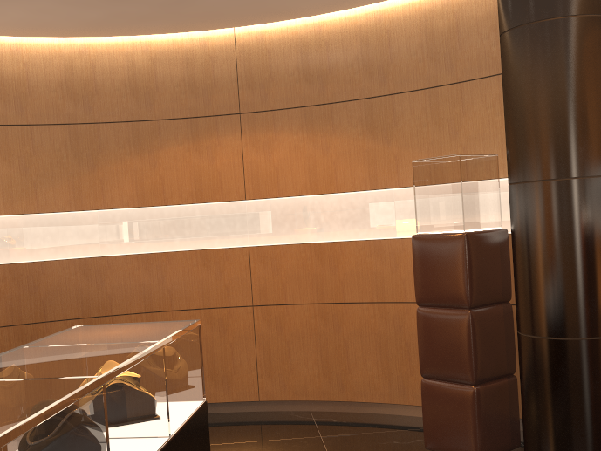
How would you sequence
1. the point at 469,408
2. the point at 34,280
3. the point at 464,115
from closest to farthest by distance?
1. the point at 469,408
2. the point at 464,115
3. the point at 34,280

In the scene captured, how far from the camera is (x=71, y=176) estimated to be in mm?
6508

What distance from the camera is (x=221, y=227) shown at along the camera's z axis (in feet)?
22.0

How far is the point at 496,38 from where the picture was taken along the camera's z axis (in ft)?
18.6

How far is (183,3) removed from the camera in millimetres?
5745

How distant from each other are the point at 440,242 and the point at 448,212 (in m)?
0.20

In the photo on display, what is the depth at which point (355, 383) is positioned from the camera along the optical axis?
6.46m

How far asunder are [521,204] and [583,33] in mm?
931

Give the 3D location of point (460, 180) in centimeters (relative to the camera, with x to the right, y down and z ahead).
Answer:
(101, -29, 499)

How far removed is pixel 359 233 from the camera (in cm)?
641

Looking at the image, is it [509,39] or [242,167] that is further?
[242,167]

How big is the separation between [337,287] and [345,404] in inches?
39.4

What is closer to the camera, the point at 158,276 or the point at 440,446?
the point at 440,446

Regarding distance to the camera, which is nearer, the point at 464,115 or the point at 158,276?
the point at 464,115

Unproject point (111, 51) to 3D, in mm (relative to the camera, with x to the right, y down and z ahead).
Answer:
(-1631, -1496, 6613)

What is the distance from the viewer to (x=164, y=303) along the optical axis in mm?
6674

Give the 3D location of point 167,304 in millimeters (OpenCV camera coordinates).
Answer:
(-1156, 685, 6678)

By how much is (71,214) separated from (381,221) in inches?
103

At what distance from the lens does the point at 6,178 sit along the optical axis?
6.30 m

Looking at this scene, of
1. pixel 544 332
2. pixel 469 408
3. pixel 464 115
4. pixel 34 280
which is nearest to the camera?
pixel 544 332

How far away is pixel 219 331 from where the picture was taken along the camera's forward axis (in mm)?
6700

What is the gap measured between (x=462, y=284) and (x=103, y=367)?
3047 millimetres

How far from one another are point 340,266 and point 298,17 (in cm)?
208
